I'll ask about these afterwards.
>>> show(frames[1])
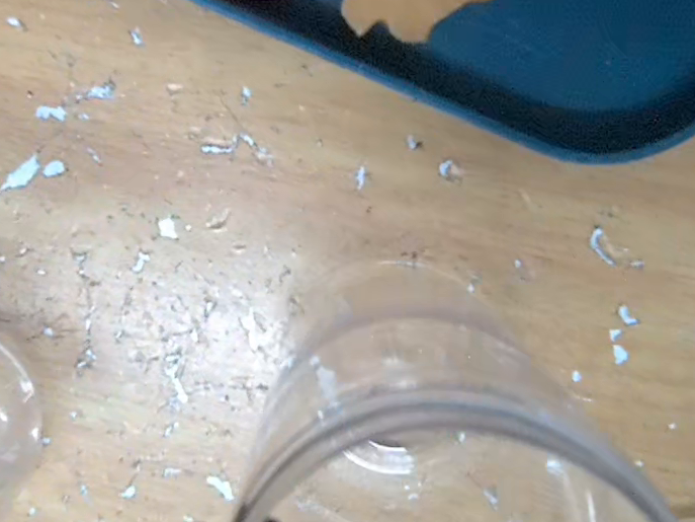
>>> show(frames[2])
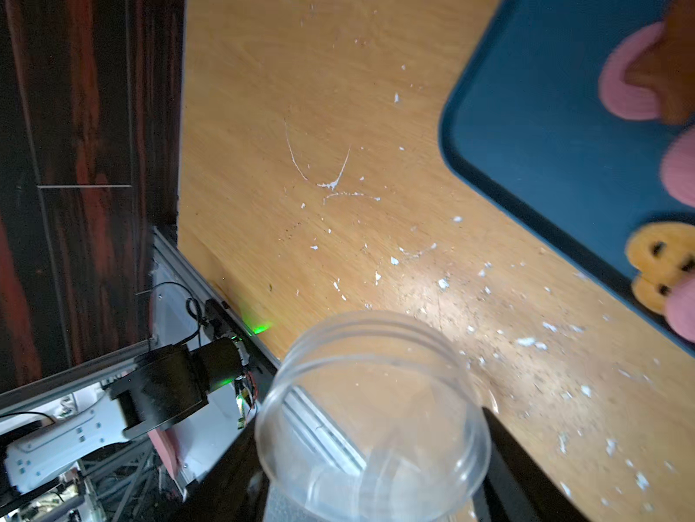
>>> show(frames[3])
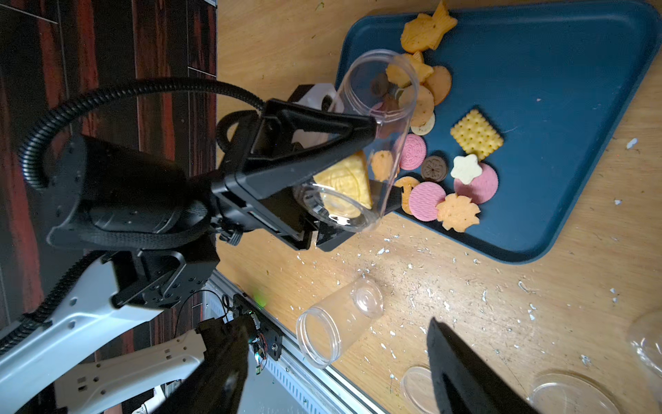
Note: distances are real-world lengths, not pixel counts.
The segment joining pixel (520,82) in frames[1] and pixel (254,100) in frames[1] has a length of 0.07 m.
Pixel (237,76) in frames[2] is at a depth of 0.36 m.
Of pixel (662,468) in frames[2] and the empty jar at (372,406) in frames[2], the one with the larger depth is pixel (662,468) in frames[2].
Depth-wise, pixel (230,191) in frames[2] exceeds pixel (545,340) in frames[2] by 0.22 m.
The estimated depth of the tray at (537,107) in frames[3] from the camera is 0.22 m.
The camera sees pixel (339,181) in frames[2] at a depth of 0.29 m.
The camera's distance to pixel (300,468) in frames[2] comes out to 0.08 m.
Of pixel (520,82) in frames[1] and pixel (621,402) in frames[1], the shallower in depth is pixel (520,82) in frames[1].
